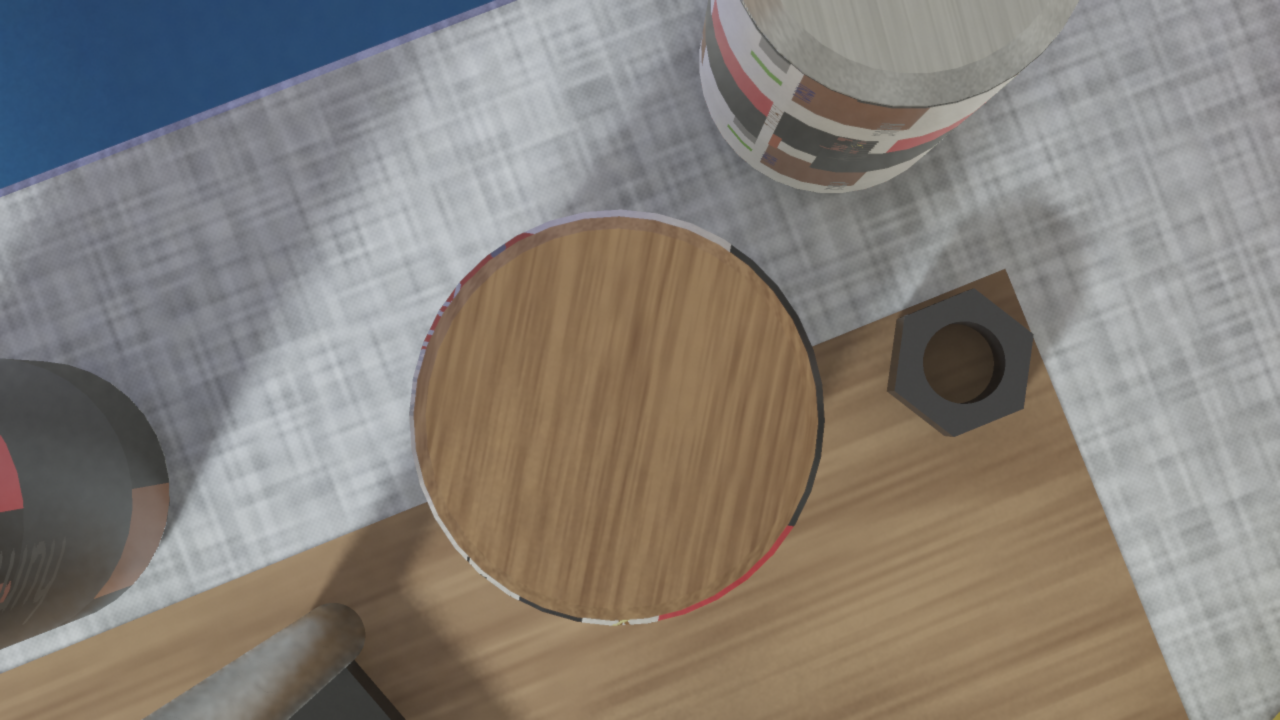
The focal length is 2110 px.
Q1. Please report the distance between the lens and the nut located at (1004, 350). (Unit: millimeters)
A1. around 415 millimetres

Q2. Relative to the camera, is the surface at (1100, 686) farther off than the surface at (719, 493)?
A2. yes

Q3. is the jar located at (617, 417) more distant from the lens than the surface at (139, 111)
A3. no

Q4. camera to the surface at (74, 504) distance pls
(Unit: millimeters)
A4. around 353 millimetres

